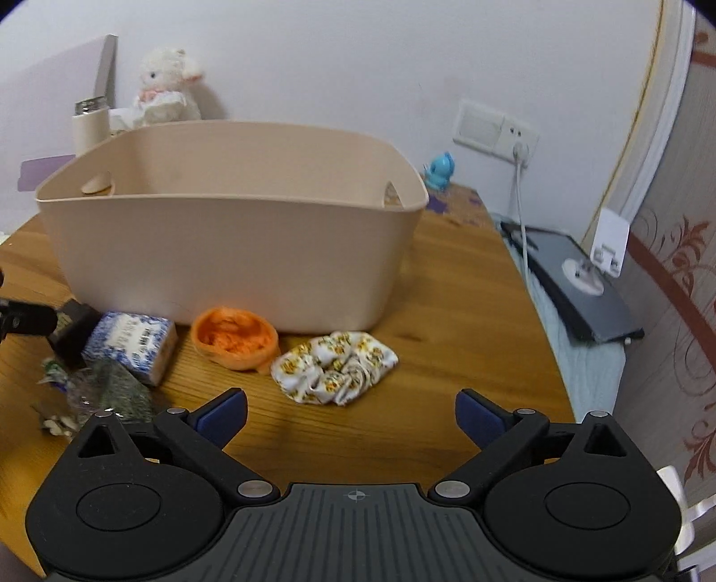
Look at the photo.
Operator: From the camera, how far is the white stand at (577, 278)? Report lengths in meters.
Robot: 0.524
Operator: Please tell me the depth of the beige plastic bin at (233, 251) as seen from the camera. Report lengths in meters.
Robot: 0.186
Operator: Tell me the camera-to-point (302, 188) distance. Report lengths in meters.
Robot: 0.358
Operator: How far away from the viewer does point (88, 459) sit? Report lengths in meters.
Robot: 0.053
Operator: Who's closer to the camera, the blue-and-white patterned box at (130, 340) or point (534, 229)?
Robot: blue-and-white patterned box at (130, 340)
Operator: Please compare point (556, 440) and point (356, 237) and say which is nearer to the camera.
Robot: point (556, 440)
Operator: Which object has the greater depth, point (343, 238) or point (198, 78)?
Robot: point (198, 78)
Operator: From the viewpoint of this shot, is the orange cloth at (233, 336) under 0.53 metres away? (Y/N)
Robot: Y.
